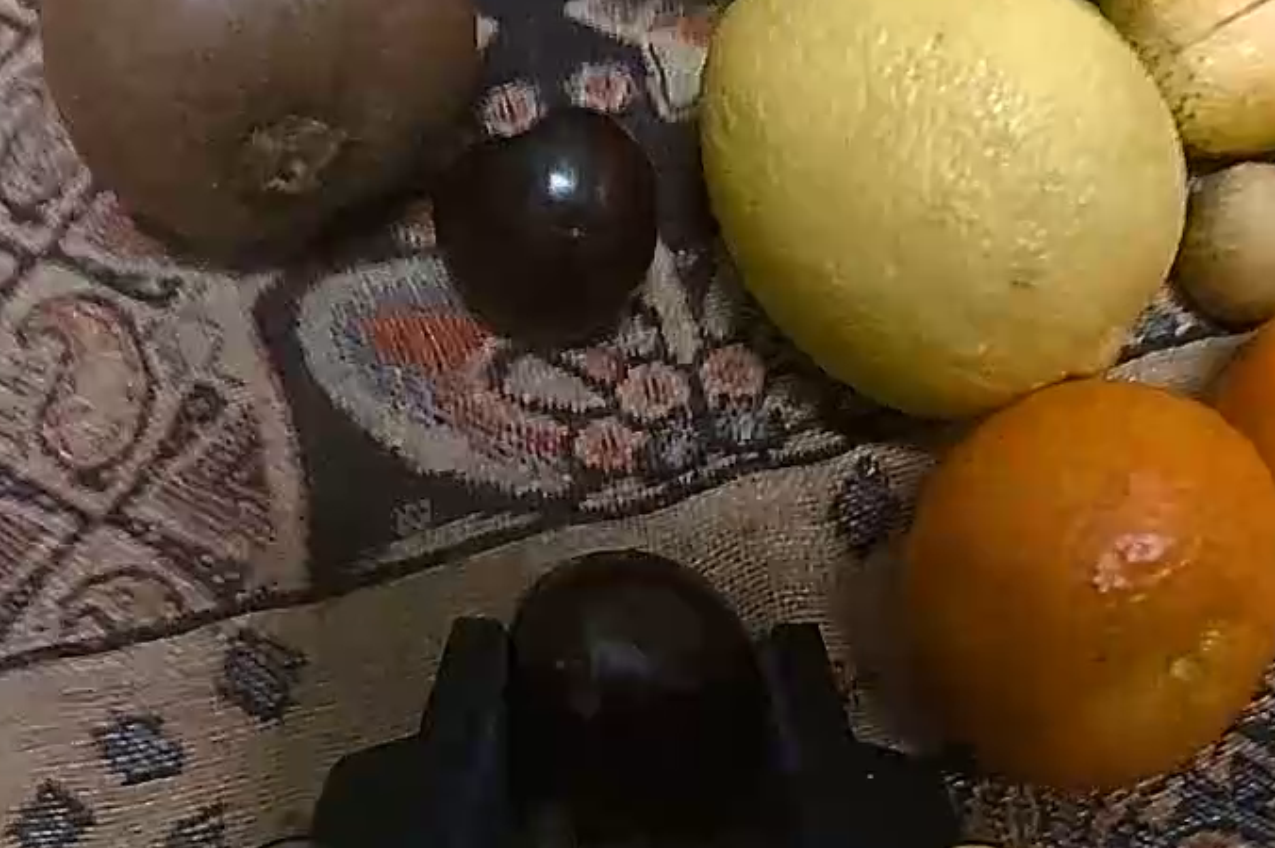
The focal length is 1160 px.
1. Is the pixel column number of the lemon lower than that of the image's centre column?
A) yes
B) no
B) no
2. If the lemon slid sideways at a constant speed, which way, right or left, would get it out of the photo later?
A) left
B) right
A) left
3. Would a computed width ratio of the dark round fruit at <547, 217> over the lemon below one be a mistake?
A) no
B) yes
A) no
